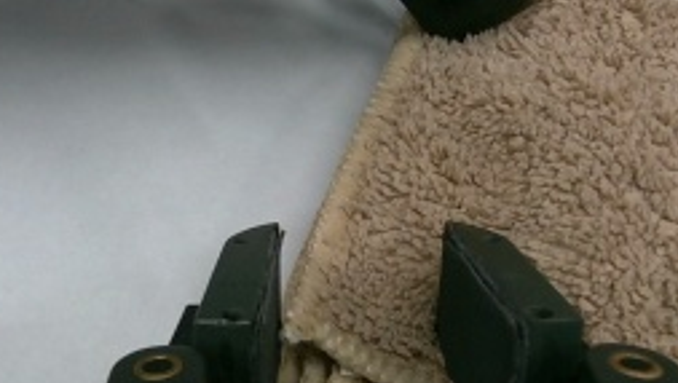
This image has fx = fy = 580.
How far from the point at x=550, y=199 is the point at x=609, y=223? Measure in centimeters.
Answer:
1.1 centimeters
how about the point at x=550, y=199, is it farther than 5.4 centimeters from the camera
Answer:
Yes
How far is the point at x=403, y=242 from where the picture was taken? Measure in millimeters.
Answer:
97 millimeters
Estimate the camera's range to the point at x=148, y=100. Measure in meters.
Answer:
0.145 meters
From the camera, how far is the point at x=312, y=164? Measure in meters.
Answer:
0.137 meters
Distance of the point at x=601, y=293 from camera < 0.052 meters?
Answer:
No
